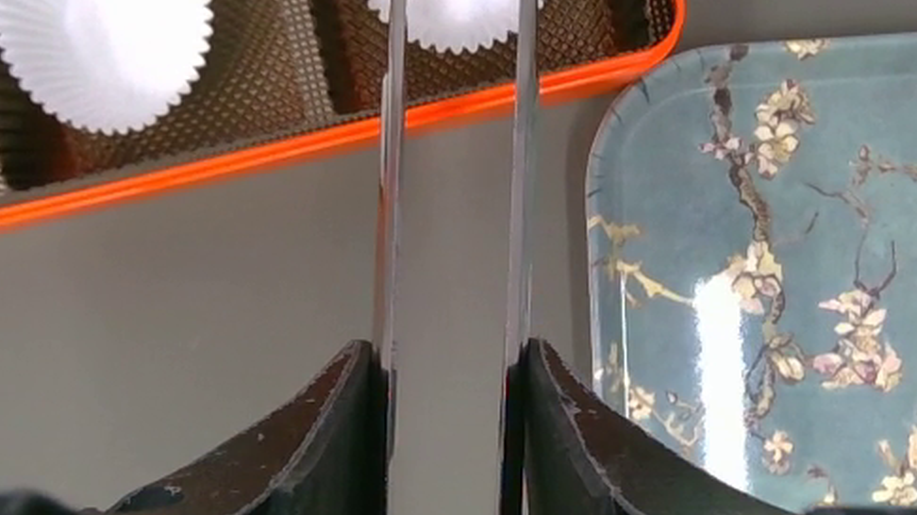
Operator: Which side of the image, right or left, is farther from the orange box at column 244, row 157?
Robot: right
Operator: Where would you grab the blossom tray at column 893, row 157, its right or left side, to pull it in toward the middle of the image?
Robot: left
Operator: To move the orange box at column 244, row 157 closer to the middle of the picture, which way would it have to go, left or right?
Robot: right
